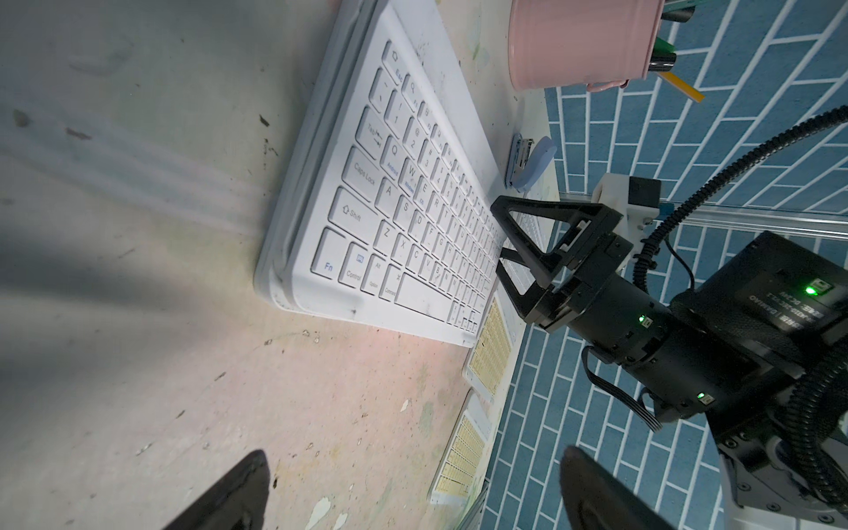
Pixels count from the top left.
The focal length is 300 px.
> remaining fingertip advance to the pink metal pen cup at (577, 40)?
25.1 centimetres
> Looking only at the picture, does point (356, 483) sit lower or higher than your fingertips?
lower
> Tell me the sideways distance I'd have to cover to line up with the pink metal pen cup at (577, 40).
13.9 centimetres right
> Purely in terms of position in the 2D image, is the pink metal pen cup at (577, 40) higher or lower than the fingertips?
higher
